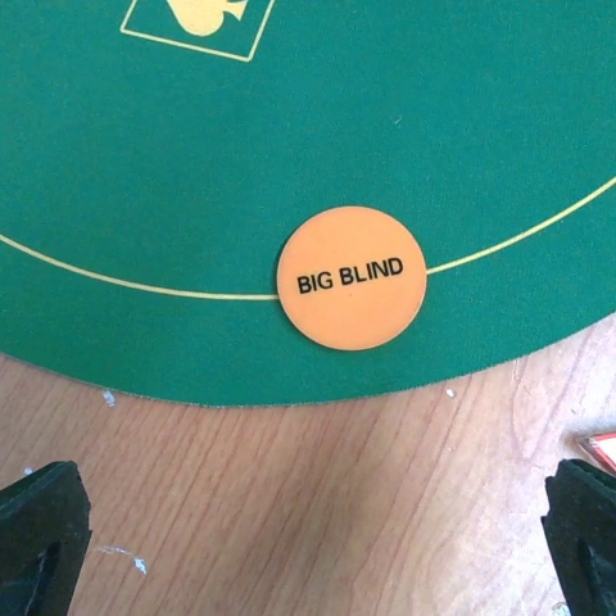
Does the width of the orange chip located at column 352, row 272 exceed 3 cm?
yes

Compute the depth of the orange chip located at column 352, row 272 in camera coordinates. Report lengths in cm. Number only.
16.5

